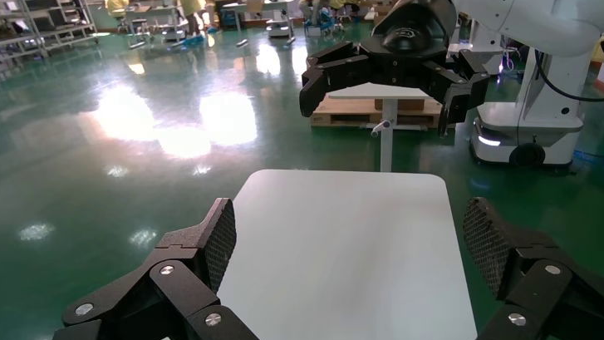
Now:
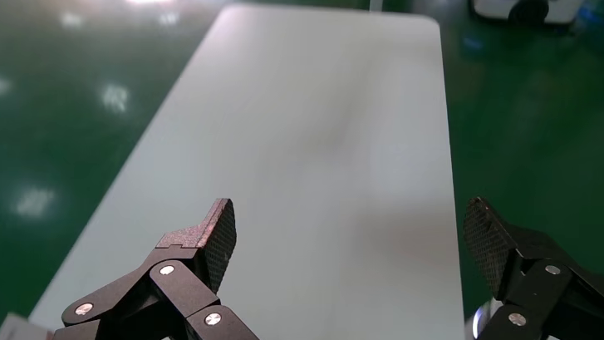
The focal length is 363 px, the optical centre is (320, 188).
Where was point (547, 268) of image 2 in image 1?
on the gripper
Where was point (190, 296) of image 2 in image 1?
on the gripper
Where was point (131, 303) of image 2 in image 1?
on the gripper
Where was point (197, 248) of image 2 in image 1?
on the gripper
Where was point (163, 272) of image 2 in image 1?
on the gripper
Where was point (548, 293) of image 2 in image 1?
on the gripper
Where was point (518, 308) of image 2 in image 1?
on the gripper
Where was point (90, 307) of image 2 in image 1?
on the gripper
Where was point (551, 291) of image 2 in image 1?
on the gripper
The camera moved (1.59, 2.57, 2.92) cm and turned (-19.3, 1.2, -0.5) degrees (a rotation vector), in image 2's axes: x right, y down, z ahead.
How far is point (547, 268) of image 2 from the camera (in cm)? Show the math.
In image 1: it moves with the camera, so can't triangulate
Depth by eye ~ 10.2 cm
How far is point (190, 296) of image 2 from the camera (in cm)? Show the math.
In image 1: it moves with the camera, so can't triangulate
Depth by eye ~ 9.3 cm
